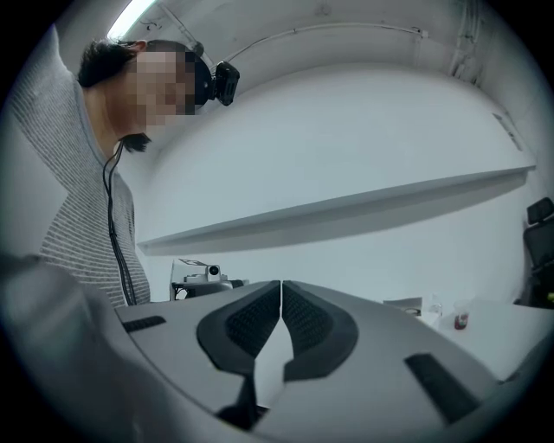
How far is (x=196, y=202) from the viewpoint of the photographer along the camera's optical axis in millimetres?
787

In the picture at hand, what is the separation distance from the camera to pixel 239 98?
2.681ft

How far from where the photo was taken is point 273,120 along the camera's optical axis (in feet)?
2.184

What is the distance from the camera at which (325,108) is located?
0.576m

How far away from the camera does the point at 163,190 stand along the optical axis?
101.6 centimetres

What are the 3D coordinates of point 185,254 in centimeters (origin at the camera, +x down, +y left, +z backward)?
(33.9, 85.3, -102.1)

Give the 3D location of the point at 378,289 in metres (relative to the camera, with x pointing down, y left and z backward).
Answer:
(0.364, -0.503, -0.520)

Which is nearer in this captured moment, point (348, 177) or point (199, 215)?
point (348, 177)

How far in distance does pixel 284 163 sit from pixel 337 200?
300mm

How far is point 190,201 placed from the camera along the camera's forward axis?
32.15 inches

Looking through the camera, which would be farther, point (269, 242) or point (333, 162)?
point (269, 242)

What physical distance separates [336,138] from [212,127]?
0.929 meters

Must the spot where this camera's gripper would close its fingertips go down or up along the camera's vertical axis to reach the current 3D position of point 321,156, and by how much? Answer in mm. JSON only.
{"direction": "up", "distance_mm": 335}

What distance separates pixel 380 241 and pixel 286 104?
37.37 inches

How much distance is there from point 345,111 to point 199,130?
3.770ft

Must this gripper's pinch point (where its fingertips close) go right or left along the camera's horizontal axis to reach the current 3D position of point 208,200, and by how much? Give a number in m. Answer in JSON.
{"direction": "left", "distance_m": 0.434}

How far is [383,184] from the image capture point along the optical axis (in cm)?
45.9

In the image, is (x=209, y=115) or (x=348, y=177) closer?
(x=348, y=177)

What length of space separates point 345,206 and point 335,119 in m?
0.462

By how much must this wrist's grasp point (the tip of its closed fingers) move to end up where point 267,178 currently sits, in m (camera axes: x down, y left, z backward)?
(-0.245, 0.054, -0.520)

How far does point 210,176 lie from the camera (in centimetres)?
77.0

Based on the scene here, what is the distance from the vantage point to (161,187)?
1044 mm

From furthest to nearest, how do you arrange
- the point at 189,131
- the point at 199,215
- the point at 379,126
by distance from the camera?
the point at 189,131
the point at 199,215
the point at 379,126

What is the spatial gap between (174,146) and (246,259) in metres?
1.386

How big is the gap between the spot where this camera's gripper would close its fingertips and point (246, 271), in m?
0.768

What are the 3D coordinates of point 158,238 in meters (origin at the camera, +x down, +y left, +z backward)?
(0.195, 1.135, -0.968)

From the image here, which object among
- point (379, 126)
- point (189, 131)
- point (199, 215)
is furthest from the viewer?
point (189, 131)
